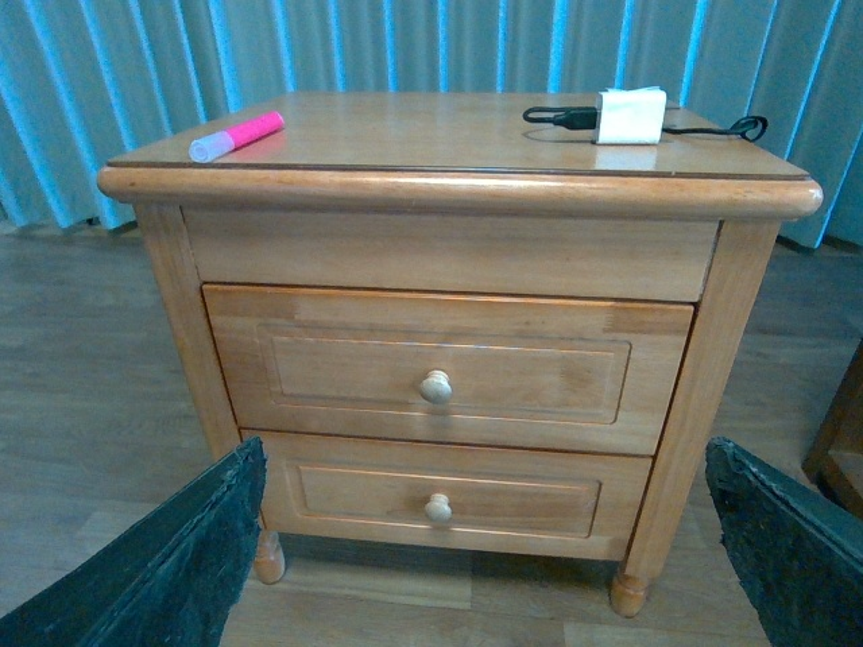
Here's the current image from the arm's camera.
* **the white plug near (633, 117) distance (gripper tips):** 0.37m
